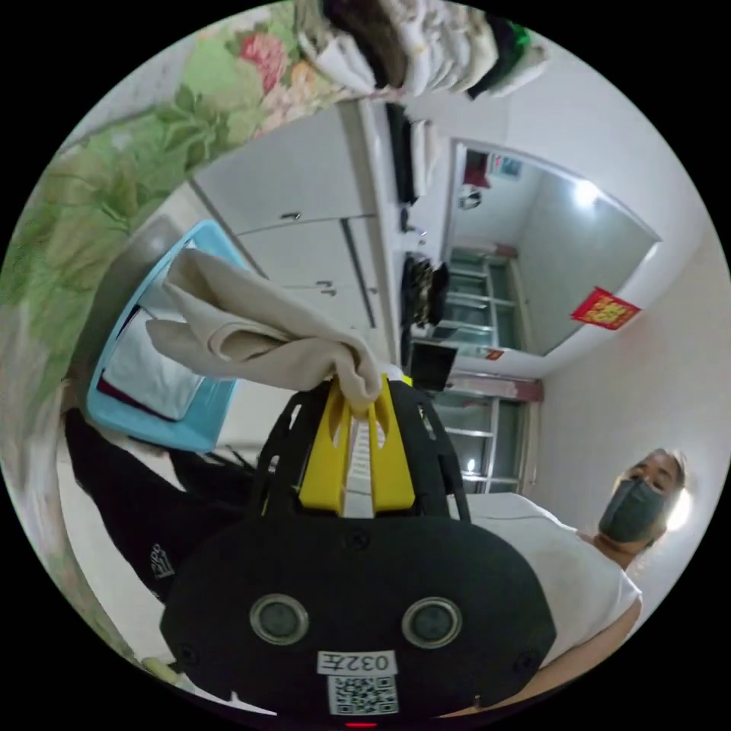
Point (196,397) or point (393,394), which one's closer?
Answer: Point (393,394).
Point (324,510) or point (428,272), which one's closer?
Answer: Point (324,510).
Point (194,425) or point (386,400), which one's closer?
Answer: Point (386,400).
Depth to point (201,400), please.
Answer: Approx. 0.471 m.
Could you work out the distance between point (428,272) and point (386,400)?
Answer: Approx. 0.897 m.
